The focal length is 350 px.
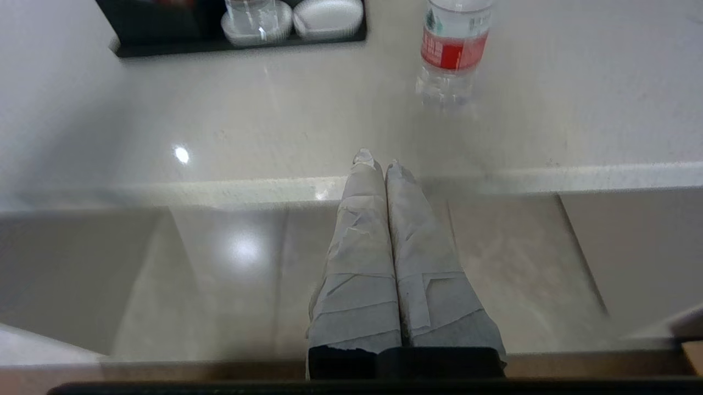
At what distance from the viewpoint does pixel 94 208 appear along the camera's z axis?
37.8 centimetres

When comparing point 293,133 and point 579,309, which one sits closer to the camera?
point 293,133

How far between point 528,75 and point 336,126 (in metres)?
0.241

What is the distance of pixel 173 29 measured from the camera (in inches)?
18.68

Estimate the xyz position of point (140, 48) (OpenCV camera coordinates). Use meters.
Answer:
(-0.293, -0.209, 0.480)

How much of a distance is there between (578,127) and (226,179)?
0.373 meters

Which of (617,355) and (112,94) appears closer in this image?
(112,94)

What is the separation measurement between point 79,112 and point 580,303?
54.83 inches

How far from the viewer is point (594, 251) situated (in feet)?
3.717

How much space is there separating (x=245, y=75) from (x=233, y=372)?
37.29 inches

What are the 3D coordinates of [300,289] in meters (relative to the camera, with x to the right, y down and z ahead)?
(-0.180, 0.310, 1.200)

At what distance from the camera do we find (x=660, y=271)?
862 mm

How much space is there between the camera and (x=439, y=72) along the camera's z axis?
348 mm

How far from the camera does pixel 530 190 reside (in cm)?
36.3

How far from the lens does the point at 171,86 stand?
0.452m

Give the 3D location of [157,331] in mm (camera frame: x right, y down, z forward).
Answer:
(-649, 437, 1156)

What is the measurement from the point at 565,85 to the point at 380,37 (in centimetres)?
24.2

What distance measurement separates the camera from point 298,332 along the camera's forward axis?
1123 millimetres

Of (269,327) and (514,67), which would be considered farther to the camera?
(269,327)

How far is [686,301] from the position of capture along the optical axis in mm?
793

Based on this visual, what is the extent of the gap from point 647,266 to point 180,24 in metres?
1.166

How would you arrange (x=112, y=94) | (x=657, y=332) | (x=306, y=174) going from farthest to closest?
1. (x=657, y=332)
2. (x=112, y=94)
3. (x=306, y=174)

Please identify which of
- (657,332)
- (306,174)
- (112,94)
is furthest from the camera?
(657,332)
